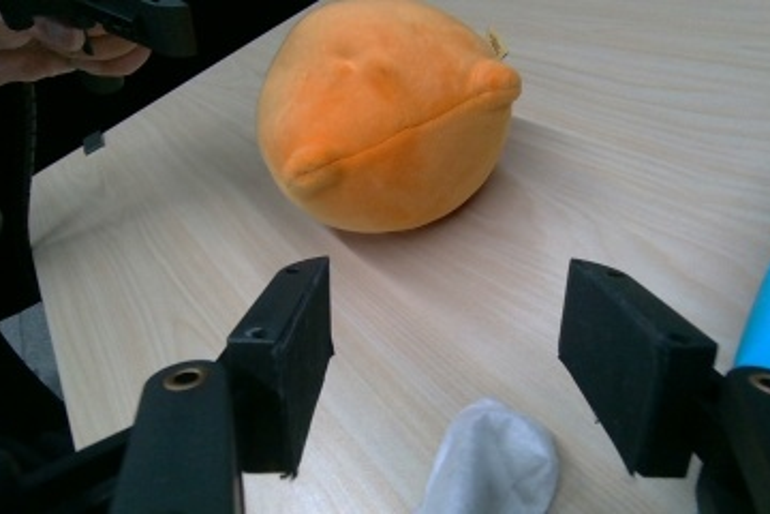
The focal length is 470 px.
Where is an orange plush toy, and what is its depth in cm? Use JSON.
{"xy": [390, 91], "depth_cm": 19.1}
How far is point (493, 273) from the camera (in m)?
0.22
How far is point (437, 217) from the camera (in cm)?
23.3
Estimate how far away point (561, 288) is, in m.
0.20
